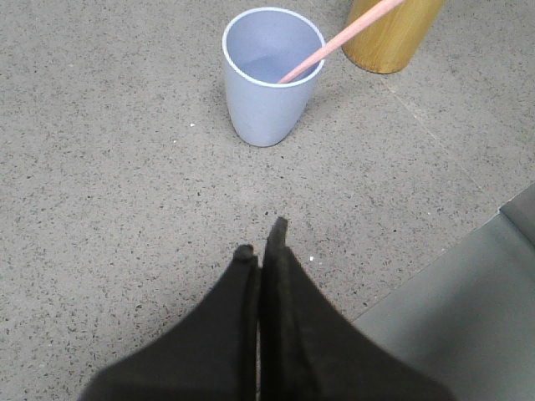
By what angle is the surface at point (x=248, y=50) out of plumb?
0°

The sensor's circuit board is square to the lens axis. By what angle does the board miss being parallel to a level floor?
25°

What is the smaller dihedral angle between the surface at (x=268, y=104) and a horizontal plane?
82°

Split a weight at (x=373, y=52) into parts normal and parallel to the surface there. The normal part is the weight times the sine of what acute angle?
0°

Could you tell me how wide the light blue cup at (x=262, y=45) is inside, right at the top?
0.07 metres

